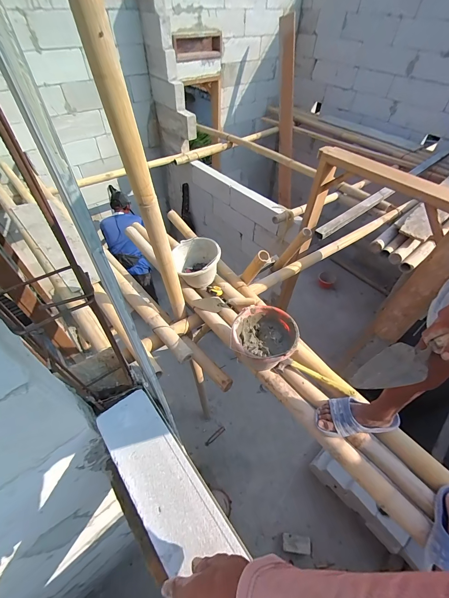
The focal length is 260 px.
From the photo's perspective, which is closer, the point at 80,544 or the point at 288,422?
the point at 80,544

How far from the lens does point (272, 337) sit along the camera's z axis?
99.1cm

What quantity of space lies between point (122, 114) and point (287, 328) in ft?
2.692

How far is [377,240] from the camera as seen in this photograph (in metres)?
1.573

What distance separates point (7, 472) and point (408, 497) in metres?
1.000

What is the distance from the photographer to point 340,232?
1.783 metres

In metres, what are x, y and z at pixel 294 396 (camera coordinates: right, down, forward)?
(0.252, 0.351, 0.935)

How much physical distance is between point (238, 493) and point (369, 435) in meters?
1.599

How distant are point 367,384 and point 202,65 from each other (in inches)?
109.58

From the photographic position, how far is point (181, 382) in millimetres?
2443

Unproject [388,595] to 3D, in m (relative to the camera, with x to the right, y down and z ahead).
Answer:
(0.121, 0.218, 0.191)

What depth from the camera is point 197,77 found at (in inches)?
87.55

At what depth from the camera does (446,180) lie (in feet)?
5.899

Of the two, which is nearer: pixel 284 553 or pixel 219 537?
pixel 219 537

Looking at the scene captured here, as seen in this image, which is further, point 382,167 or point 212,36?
point 212,36

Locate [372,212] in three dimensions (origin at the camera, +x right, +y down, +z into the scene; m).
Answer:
(1.052, -0.613, 1.851)

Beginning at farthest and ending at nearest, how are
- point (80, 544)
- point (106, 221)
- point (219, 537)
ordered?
point (106, 221) → point (80, 544) → point (219, 537)

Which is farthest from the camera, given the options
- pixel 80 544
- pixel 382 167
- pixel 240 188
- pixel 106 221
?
pixel 106 221

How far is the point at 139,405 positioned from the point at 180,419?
6.613ft

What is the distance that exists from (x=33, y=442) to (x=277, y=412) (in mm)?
2278

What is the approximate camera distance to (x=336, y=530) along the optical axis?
1.910 meters

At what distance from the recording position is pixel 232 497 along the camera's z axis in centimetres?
198.3

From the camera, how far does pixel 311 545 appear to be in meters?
1.805
